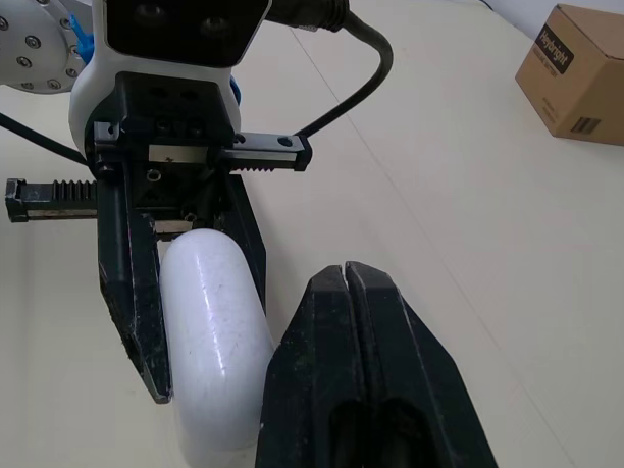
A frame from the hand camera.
Compare the depth of pixel (228,35) and pixel (303,62); which is closer to the camera?
=> pixel (228,35)
Is it pixel (113,36) or pixel (552,126) that's closer to the camera?
=> pixel (113,36)
Can you tell how far pixel (288,151) is from the camera, in inches? Leave out the unit.
=> 6.0
Depth reading at pixel (578,131), in inches? Leave out the unit.
=> 17.6
